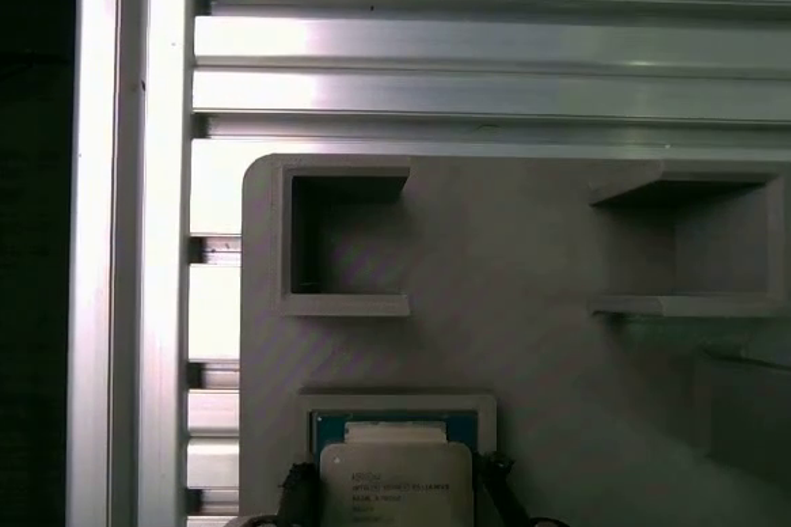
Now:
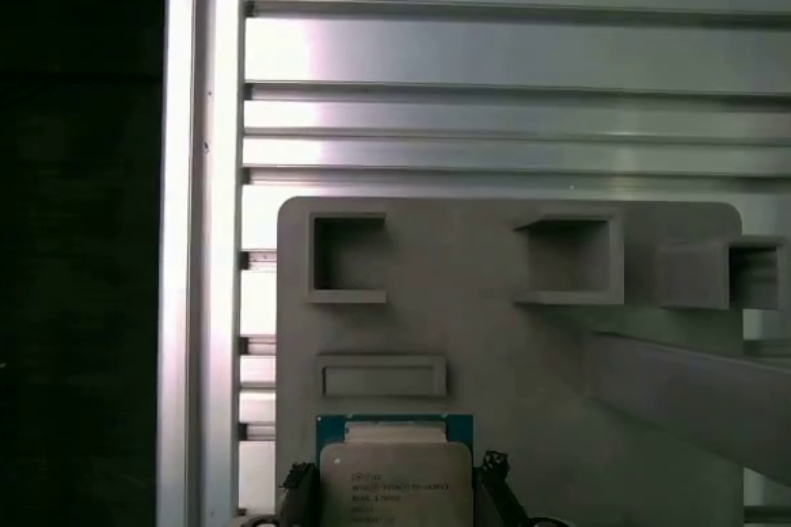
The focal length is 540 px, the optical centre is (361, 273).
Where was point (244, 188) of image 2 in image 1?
[195, 143]
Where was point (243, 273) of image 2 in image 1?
[193, 268]
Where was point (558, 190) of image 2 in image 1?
[651, 149]
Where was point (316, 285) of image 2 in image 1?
[298, 287]
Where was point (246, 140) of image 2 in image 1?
[197, 74]
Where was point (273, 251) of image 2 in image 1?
[237, 237]
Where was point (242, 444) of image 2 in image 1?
[190, 520]
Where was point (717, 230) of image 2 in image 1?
out of view
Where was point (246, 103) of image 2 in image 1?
[197, 21]
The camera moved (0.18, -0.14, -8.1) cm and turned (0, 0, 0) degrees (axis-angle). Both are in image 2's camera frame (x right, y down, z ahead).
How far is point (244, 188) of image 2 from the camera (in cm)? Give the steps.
Same point in image 1: (195, 143)
Lens distortion: small
Without the rotation = (195, 143) rotated by (0, 0, 0) degrees = (195, 143)
Parallax in x = 195 - 244 = -49 px
Pixels from centre = 195 - 361 = -166 px
Depth = (focal length * move right - pixels from centre * move ahead) / parallax = (540 * 0.18 - (-166) * (-8.1)) / (-49) = (97.2 - 1344.6) / (-49) = -1247.4 / (-49) = 25.5 cm
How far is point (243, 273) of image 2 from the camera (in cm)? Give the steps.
Same point in image 1: (193, 268)
Lens distortion: small
Without the rotation = (193, 268) rotated by (0, 0, 0) degrees = (193, 268)
Parallax in x = 193 - 243 = -50 px
Pixels from centre = 193 - 361 = -168 px
Depth = (focal length * move right - pixels from centre * move ahead) / parallax = (540 * 0.18 - (-168) * (-8.1)) / (-50) = (97.2 - 1360.8) / (-50) = -1263.6 / (-50) = 25.3 cm
